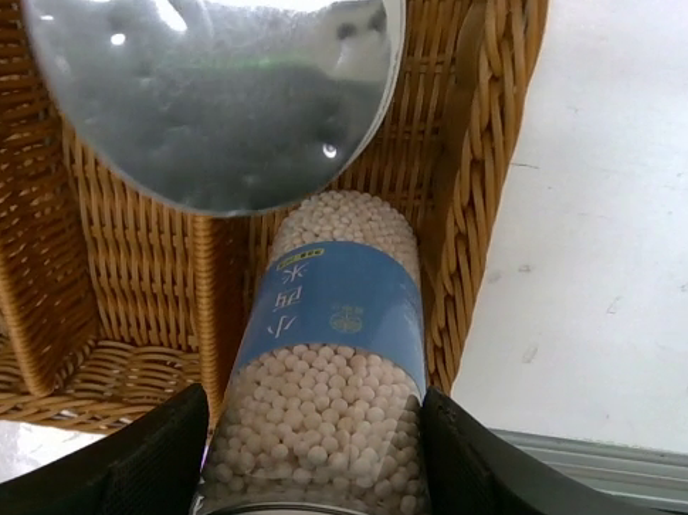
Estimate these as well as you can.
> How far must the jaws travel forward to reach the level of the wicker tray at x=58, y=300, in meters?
0.099 meters
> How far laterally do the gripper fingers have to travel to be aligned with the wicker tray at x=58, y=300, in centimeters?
left: 12.8 centimeters
